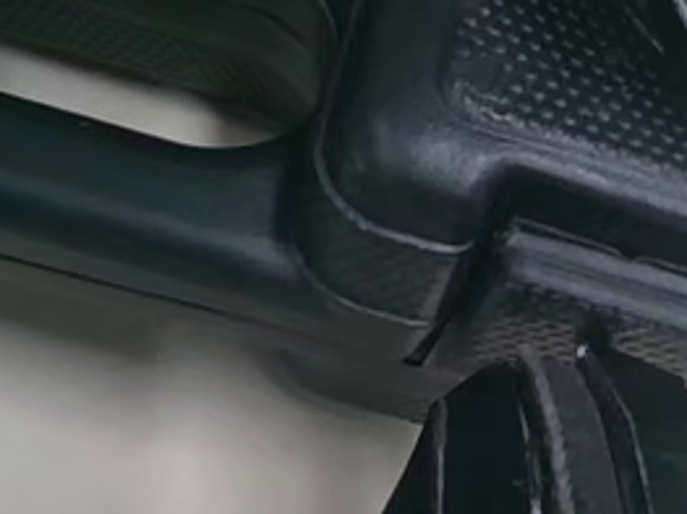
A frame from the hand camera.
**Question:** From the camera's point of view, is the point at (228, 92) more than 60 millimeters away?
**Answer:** yes

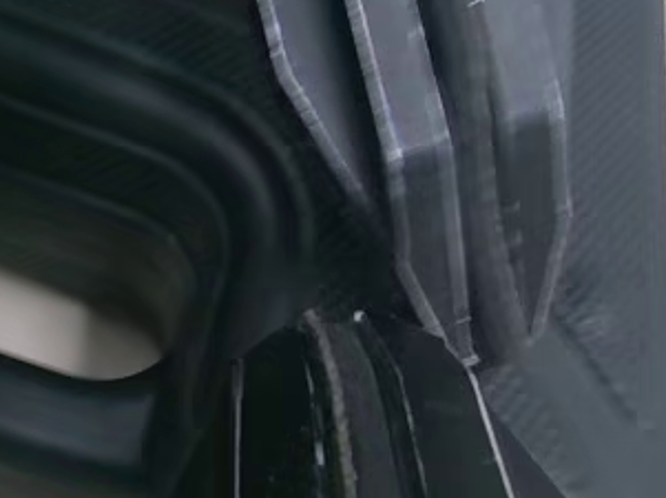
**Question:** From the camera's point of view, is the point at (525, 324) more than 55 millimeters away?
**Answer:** yes

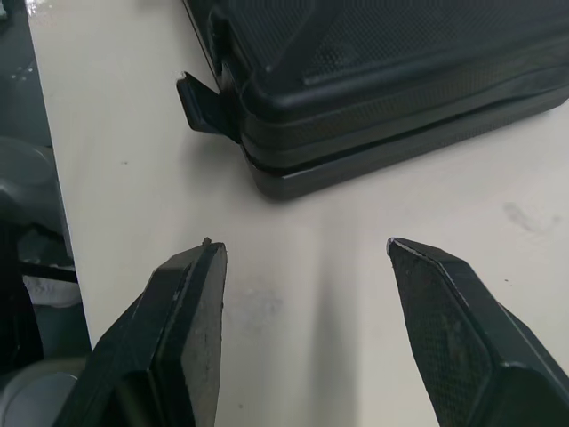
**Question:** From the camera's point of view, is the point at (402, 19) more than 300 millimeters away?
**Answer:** no

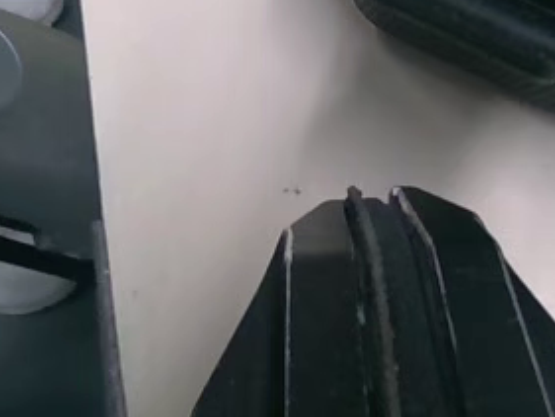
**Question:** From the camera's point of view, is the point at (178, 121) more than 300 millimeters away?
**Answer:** no

